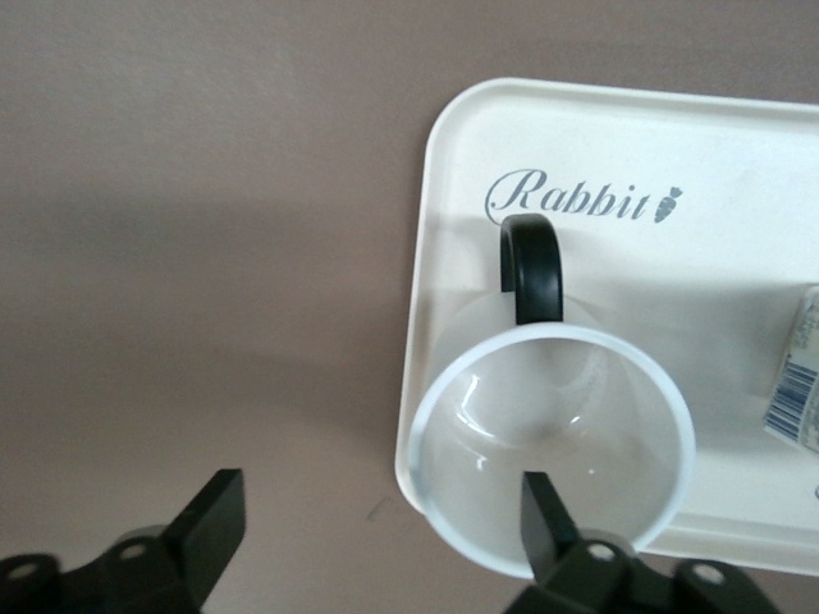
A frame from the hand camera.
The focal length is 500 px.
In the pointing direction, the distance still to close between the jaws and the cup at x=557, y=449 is 3.1 in.
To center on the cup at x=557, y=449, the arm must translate right.
